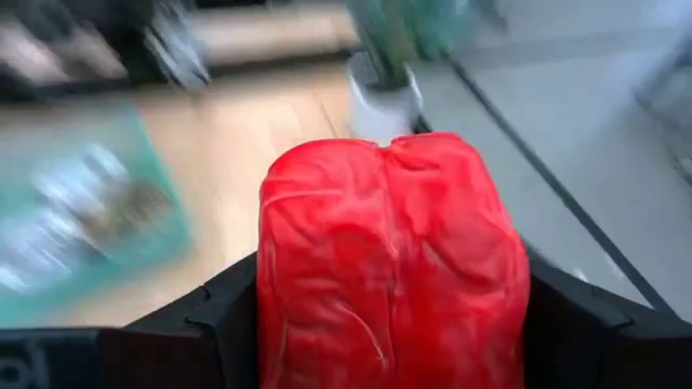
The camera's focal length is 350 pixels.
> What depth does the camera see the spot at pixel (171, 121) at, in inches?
About 20.4 in
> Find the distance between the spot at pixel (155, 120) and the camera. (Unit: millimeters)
About 516 mm
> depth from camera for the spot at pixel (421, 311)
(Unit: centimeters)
About 7.0 cm
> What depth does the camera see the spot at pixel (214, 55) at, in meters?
About 0.610 m
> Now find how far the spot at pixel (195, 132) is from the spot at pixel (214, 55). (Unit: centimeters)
About 18.1 cm
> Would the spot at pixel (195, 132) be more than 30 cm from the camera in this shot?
Yes
